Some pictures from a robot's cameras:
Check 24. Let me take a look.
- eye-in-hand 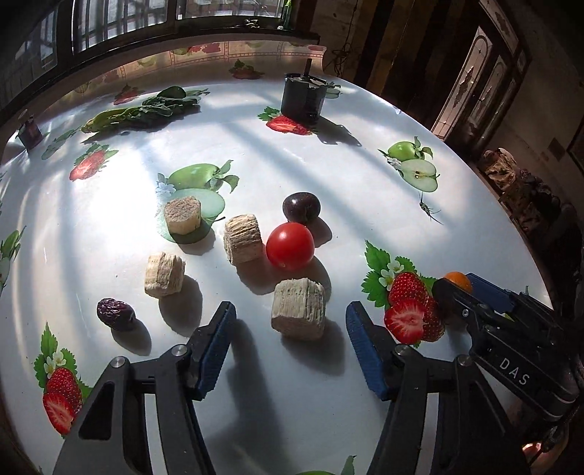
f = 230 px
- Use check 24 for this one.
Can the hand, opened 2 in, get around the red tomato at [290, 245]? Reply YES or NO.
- YES
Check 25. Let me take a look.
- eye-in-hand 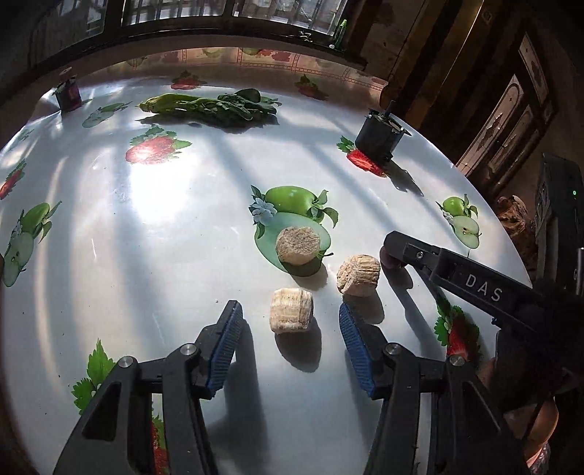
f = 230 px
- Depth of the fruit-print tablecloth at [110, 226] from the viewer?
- around 5.0 in
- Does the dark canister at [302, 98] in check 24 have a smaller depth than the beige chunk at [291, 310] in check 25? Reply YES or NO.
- NO
